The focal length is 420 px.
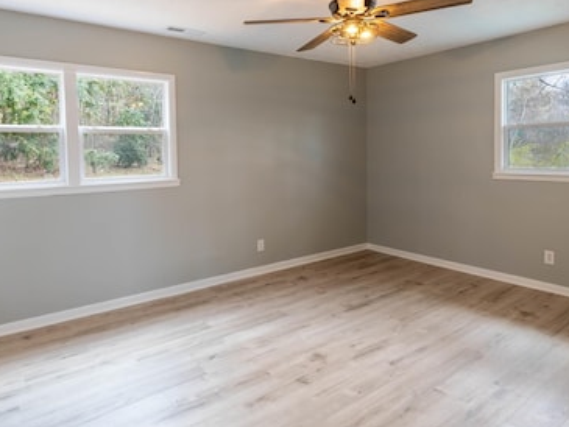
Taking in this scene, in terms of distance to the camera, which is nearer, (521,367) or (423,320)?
(521,367)

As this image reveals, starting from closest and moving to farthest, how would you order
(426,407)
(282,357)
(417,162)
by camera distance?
(426,407), (282,357), (417,162)

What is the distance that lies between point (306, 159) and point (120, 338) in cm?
285

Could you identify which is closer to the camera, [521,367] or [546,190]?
[521,367]

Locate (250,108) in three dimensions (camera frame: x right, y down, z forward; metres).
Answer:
(-0.38, -1.18, 4.51)

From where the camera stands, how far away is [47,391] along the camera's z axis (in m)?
2.62

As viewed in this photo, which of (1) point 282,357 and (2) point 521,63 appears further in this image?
(2) point 521,63

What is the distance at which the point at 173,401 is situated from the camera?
251 cm

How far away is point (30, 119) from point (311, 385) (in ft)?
9.62

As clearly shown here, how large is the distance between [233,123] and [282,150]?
730mm

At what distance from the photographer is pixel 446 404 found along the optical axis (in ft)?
7.94

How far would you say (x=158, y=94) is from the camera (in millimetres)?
3965

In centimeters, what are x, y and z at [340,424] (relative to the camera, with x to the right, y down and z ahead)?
(29, 107, 227)

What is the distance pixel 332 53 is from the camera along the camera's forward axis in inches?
185

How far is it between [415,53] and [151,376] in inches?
166

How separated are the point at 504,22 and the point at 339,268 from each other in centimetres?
306

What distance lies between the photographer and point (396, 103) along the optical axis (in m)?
5.18

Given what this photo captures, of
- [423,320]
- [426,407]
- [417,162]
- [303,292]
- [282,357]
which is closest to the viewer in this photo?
[426,407]

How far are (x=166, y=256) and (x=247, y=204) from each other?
1.03 meters

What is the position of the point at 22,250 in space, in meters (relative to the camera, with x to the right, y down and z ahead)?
(-2.07, 0.27, 3.38)

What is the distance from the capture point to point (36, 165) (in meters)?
3.41

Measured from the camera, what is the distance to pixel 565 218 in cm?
389

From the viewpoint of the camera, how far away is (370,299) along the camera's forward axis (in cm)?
398
